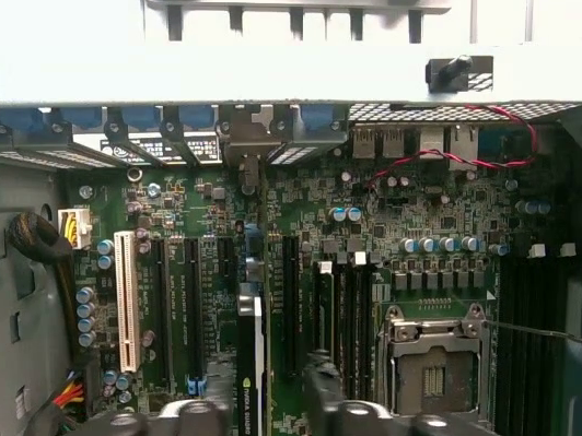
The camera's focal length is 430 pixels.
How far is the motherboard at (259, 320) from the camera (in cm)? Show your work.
Real span ≈ 27.5 cm
Opposite edges: (84, 347), (501, 284)
Apparent span = √((501 − 84)² + (347 − 284)²) = 422 px
Depth = focal length × real span / apparent span = 430 × 27.5 / 422 = 28.0 cm
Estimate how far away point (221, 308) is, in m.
0.28
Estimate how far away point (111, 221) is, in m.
0.27
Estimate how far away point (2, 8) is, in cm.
27.0
